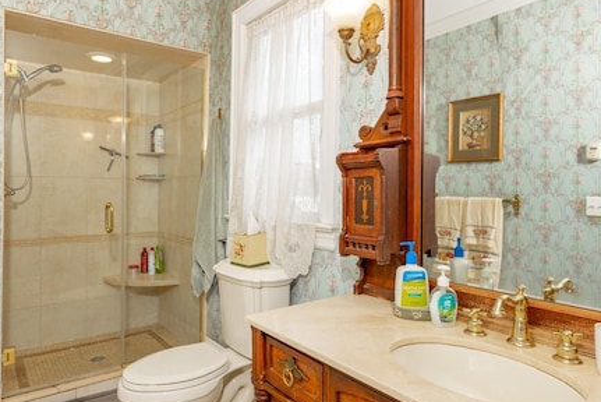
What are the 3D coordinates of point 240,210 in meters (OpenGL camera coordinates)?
(-0.35, -0.05, -2.31)

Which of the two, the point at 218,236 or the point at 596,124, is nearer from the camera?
the point at 596,124

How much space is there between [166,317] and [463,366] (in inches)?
95.3

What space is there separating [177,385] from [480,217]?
4.36 ft

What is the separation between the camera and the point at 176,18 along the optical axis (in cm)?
260

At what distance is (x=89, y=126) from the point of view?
9.62 ft

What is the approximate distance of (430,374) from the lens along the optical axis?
117 centimetres

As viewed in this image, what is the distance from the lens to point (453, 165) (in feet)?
4.51

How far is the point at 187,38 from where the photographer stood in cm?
266

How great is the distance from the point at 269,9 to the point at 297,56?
41 cm

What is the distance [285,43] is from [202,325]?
190 cm

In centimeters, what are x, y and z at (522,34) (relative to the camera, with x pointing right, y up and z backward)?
(63, 48, -121)

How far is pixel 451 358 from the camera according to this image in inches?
45.9

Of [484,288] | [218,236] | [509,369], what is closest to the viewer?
[509,369]

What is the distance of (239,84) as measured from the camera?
2424 mm

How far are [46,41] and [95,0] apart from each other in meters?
0.49

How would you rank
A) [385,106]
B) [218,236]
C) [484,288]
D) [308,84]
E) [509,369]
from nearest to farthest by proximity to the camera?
1. [509,369]
2. [484,288]
3. [385,106]
4. [308,84]
5. [218,236]

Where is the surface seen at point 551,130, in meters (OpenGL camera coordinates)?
(0.67, 0.19, -1.16)

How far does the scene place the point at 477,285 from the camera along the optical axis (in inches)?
52.1

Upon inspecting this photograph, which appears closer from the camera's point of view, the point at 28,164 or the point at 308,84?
the point at 308,84

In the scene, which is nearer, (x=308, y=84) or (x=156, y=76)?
(x=308, y=84)

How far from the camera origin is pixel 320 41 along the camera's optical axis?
1.88m

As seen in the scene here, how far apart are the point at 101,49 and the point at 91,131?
2.08 ft
